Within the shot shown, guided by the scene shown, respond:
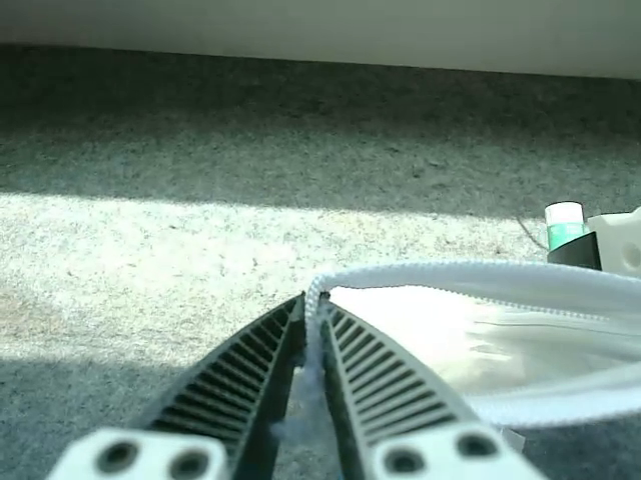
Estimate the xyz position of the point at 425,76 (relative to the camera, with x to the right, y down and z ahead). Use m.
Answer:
(0.091, -0.161, 0.413)

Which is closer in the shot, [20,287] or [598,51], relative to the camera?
[20,287]

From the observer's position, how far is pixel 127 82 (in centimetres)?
38.2

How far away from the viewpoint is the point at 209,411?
87 millimetres

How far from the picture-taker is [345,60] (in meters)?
0.41

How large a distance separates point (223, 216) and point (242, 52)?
0.17 m

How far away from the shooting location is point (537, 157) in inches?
14.93

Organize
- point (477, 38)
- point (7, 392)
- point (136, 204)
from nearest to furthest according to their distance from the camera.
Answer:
point (7, 392) → point (136, 204) → point (477, 38)

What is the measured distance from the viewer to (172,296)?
29.7 cm

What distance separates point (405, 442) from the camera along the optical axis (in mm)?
73

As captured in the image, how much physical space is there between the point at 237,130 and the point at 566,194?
269mm

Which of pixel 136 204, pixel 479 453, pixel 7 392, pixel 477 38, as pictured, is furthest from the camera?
pixel 477 38

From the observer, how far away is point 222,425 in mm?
84

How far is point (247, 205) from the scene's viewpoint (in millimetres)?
335

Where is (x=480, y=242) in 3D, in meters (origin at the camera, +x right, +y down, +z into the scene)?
(0.115, -0.008, 0.335)

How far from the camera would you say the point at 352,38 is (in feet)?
1.30

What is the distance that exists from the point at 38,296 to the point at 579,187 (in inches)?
15.94

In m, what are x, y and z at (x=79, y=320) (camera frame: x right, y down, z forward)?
(-0.154, 0.042, 0.285)

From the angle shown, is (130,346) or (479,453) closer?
(479,453)

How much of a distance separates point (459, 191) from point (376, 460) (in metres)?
0.31

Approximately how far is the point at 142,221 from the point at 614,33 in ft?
1.38
